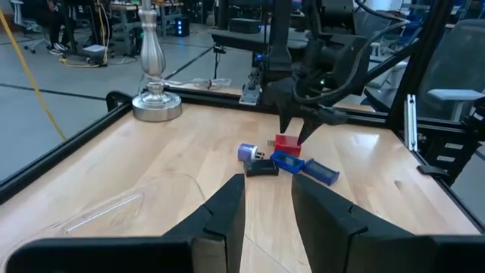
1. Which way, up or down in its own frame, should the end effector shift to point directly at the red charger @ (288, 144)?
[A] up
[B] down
B
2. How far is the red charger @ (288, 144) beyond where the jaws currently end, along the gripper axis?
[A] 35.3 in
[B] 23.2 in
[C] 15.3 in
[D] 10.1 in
C
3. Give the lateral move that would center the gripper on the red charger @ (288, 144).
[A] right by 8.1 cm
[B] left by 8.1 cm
A
